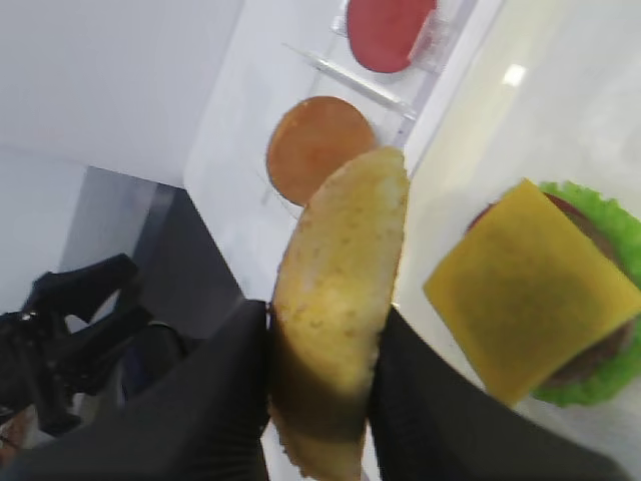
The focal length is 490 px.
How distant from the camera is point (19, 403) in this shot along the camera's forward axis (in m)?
0.339

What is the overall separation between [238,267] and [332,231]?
1.679 feet

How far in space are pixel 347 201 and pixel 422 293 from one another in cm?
26.5

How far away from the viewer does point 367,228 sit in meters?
0.109

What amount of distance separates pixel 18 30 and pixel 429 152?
0.572 m

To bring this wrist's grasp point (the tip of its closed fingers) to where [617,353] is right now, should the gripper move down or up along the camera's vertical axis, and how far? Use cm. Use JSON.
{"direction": "down", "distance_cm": 3.4}

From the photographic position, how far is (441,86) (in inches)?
15.41

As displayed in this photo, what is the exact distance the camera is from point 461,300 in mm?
275

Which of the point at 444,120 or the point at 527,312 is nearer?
the point at 527,312

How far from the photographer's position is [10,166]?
1209 millimetres

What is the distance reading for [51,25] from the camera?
2.098 ft

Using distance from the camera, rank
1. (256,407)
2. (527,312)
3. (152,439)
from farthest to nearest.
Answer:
(527,312) > (256,407) > (152,439)

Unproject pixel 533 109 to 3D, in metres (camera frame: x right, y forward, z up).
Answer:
(0.135, 0.316, 0.074)

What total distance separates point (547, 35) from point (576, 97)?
0.171 ft

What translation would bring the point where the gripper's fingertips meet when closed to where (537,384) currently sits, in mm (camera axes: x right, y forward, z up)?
(104, 115, -51)

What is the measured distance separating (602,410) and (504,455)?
9.46 inches

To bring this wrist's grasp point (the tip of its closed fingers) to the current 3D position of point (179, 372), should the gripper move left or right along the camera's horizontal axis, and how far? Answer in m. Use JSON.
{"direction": "left", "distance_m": 0.024}

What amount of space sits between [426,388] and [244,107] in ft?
2.097

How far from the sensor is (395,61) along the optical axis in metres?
0.392

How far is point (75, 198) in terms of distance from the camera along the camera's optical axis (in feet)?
4.369

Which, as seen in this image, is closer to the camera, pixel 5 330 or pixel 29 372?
pixel 29 372

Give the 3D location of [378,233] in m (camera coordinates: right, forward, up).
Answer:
(0.012, 0.108, -0.002)

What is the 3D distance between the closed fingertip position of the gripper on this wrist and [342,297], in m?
0.022

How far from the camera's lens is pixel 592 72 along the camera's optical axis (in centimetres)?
29.1

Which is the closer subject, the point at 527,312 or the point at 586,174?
the point at 527,312

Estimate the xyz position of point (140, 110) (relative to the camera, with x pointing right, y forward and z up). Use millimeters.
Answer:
(-277, 745, 174)

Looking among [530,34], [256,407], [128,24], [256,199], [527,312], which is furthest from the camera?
[128,24]
